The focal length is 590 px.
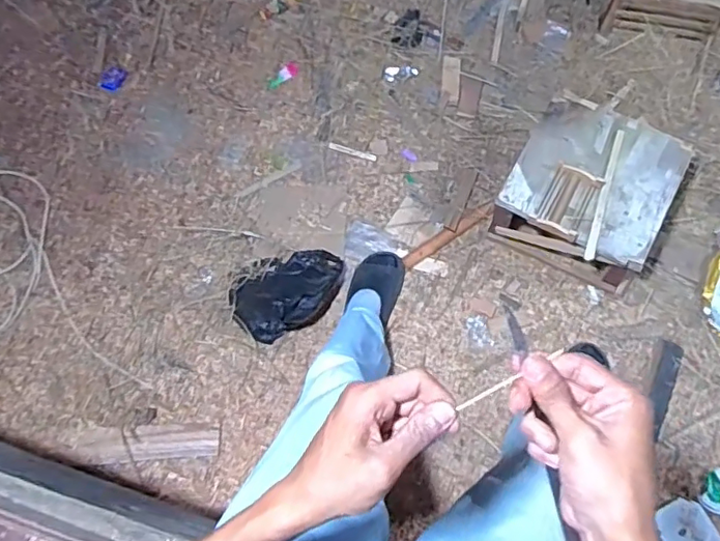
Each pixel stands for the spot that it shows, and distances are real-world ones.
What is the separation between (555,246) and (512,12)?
642 mm

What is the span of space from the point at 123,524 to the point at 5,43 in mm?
1217

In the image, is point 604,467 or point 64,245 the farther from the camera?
point 64,245

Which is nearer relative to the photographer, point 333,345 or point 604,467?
point 604,467

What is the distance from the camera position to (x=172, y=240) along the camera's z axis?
1.29m

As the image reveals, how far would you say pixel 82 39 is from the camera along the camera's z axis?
1.44 meters

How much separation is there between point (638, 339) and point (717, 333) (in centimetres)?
16.4

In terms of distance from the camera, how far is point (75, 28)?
144.5 cm

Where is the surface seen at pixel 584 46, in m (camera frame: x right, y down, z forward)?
(0.553, -0.551, 1.418)

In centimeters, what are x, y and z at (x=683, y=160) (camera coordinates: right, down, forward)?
(63.3, -21.6, 112.2)

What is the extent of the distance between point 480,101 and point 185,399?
94.4 cm

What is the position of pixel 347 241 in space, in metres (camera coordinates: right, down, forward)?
(-0.025, -0.063, 1.292)

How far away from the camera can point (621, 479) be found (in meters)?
0.33

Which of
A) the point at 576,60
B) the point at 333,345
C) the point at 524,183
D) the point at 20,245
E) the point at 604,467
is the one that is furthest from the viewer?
the point at 576,60

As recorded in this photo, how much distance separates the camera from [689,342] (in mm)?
1193

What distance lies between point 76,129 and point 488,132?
3.077 ft

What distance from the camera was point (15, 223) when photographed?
1276 millimetres

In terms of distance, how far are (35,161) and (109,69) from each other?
273 millimetres

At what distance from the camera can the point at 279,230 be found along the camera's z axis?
1.30 metres

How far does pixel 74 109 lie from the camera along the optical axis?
1.37 m

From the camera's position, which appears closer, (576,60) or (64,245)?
(64,245)

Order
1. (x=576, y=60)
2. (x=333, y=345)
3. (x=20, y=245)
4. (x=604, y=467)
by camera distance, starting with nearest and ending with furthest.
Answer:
(x=604, y=467)
(x=333, y=345)
(x=20, y=245)
(x=576, y=60)

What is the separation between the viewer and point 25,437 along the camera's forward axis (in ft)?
3.67
